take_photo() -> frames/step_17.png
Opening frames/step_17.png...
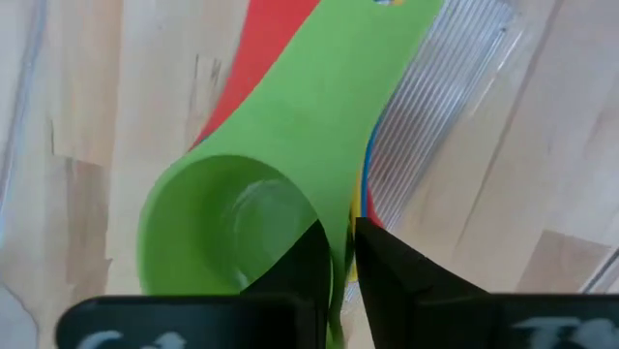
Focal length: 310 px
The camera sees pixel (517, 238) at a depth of 0.180 m.
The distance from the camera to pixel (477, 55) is 0.159 m.
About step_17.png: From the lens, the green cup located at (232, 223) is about 0.142 m away.
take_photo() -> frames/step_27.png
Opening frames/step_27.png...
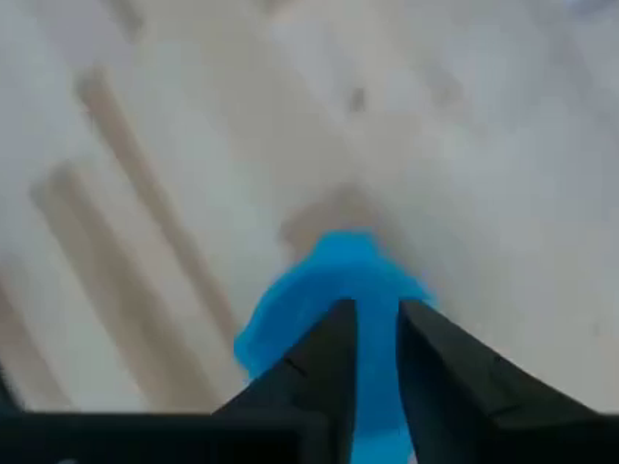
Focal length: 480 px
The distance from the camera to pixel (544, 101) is 0.176 m.
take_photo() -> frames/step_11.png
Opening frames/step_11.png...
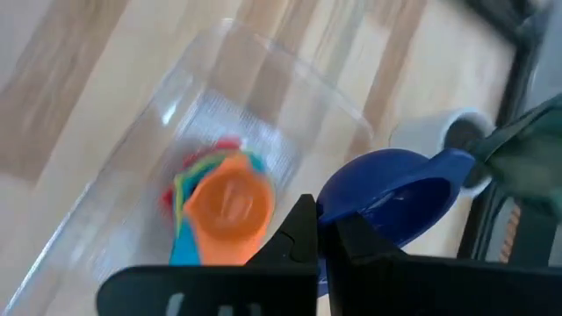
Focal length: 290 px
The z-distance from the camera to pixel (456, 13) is 0.411 m.
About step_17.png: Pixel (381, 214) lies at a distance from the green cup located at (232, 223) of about 0.087 m.
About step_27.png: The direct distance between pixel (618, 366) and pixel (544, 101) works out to 0.105 m.
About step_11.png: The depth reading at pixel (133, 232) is 0.253 m.
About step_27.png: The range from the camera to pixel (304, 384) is 0.065 m.
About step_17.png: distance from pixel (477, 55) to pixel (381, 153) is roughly 0.069 m
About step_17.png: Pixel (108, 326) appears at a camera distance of 0.036 m.
